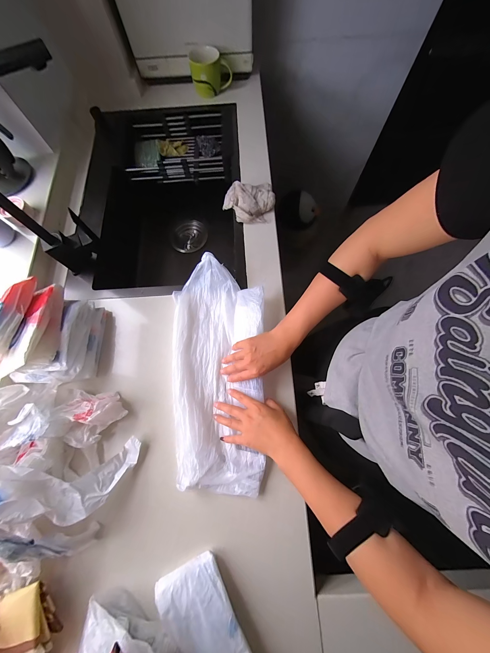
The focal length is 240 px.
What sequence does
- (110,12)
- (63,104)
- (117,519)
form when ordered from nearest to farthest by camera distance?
(117,519) < (110,12) < (63,104)

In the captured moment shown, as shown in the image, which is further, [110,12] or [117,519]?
[110,12]

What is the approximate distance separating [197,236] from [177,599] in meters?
0.981

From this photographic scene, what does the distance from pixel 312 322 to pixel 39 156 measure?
0.873 meters

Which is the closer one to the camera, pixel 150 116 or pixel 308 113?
pixel 150 116

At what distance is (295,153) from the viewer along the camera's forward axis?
53.48 inches

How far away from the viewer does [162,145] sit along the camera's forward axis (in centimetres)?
83.3

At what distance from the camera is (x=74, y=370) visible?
18.88 inches

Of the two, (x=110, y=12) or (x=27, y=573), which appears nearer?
(x=27, y=573)

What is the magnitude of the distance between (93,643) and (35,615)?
0.106m

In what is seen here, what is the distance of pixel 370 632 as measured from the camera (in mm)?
375

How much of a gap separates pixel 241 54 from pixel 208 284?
2.852 feet

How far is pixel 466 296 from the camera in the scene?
0.627 feet

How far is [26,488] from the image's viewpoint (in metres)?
0.409

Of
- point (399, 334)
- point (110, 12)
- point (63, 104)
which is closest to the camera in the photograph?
point (399, 334)

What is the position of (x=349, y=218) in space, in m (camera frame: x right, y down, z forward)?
(0.678, -0.707, 1.550)

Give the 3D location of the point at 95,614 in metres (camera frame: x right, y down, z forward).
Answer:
(-0.227, 0.437, 0.362)

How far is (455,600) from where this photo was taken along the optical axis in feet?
0.669

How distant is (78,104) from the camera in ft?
2.462

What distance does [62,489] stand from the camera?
0.404m

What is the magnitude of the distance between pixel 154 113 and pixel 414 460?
1135 millimetres

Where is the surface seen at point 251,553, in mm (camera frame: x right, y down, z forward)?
(12, 406, 424)

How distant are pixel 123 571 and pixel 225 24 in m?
1.456
